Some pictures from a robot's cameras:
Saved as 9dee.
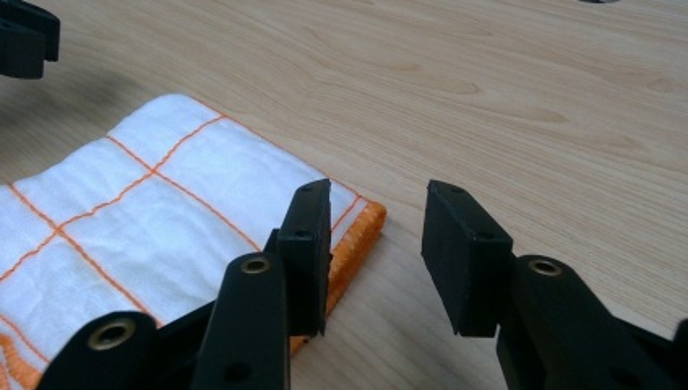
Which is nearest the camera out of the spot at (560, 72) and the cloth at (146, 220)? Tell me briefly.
The cloth at (146, 220).
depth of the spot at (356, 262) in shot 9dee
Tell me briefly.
About 5.7 in from the camera.
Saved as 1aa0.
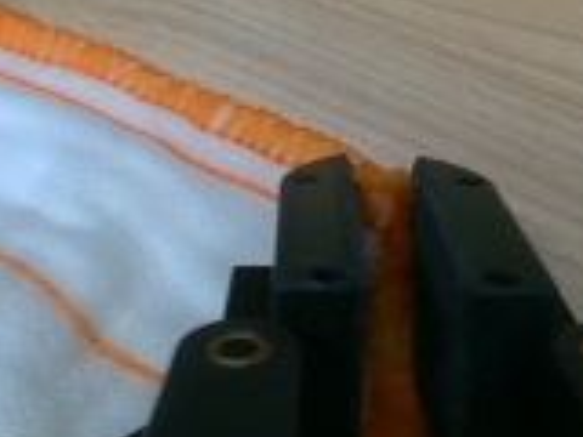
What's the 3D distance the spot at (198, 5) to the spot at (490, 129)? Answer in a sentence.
My estimate is 2.2 in.
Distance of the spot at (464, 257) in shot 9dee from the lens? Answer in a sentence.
That's 2.8 in.
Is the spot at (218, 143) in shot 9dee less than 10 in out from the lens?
Yes.
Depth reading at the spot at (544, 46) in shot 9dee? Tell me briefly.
9.4 in, roughly.
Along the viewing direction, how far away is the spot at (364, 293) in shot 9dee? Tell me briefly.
Around 5.7 in.
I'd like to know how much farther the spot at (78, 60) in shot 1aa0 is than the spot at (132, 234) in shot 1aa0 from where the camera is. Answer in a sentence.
My estimate is 0.9 in.
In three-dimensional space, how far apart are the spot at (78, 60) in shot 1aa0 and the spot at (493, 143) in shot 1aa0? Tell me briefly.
Looks like 2.6 in.
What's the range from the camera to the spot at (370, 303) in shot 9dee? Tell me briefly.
Approximately 5.6 in.
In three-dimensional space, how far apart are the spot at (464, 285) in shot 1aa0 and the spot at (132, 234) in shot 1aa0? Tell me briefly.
roughly 1.8 in
